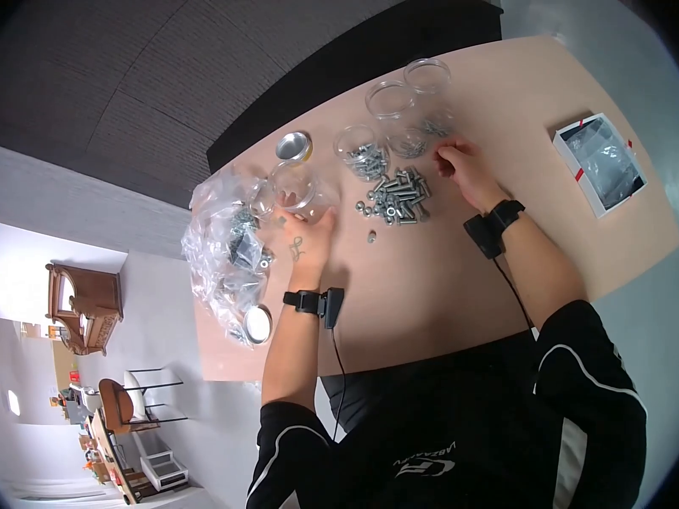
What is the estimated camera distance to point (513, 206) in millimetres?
330

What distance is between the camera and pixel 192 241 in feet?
2.207

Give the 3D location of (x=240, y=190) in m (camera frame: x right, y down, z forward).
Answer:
(-0.274, -0.182, 0.682)

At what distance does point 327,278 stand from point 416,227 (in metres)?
0.196

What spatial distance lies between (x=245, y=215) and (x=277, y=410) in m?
0.467

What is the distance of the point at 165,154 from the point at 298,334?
145.9cm

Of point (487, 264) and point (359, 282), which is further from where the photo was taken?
point (359, 282)

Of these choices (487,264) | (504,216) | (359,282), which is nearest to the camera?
(504,216)

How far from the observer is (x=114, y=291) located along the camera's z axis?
2.970m

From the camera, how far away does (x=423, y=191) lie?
0.458 m

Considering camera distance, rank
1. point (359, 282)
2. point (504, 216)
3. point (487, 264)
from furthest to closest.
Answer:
point (359, 282) > point (487, 264) > point (504, 216)

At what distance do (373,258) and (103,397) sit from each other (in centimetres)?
237.6

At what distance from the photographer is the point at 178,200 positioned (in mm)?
1471

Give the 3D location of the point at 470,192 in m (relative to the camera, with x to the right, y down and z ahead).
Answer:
(0.207, -0.099, 0.369)

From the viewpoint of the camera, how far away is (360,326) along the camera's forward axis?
1.512 feet

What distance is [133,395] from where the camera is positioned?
1522 millimetres

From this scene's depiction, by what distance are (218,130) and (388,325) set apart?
4.900 ft

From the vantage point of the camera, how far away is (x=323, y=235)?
0.445 meters

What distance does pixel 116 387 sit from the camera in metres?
1.307

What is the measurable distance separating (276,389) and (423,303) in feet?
0.917

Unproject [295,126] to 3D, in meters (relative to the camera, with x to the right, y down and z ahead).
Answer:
(-0.117, -0.348, 0.644)
